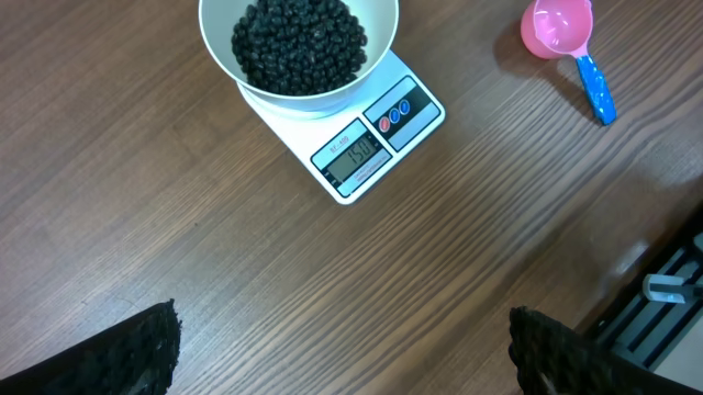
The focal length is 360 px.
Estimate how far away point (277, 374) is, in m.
0.346
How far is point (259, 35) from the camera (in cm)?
33.9
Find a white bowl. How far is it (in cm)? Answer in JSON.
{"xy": [381, 21], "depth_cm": 32.9}
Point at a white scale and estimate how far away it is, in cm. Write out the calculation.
Location: (349, 144)
Edges: (292, 150), (397, 56)
Size in pixels = √((397 - 292)² + (150 - 56)²) = 141 px
Physical size ≈ 15.0 cm
Distance = focal length · physical size / size in pixels = 360 · 15.0 / 141 = 38.3 cm
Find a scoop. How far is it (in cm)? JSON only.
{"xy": [557, 20], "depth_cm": 38.5}
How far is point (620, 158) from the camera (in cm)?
39.6
